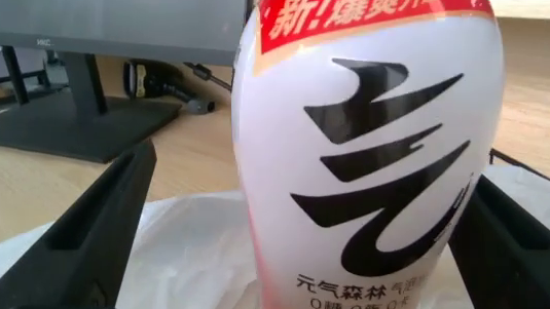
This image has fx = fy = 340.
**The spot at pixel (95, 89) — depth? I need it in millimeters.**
~442 mm

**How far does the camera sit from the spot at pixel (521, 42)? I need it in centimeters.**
~31.1 cm

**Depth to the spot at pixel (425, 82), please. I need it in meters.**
~0.062 m

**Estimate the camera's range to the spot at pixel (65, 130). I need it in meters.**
~0.407 m

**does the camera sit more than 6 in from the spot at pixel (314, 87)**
No

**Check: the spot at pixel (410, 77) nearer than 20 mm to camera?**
No

